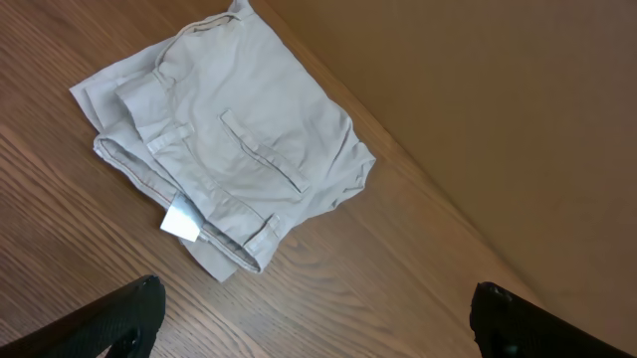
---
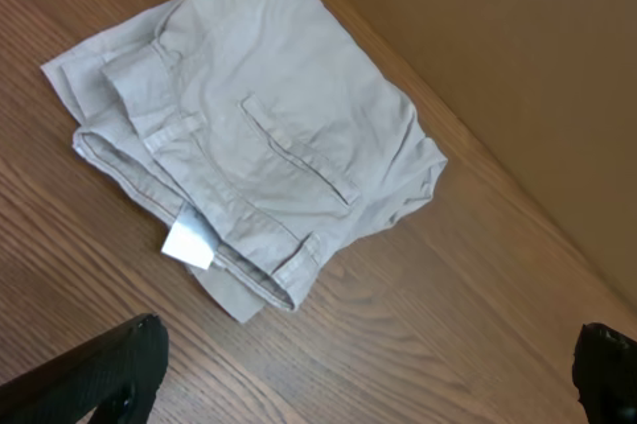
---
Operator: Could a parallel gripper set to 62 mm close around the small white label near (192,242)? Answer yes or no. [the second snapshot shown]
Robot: Yes.
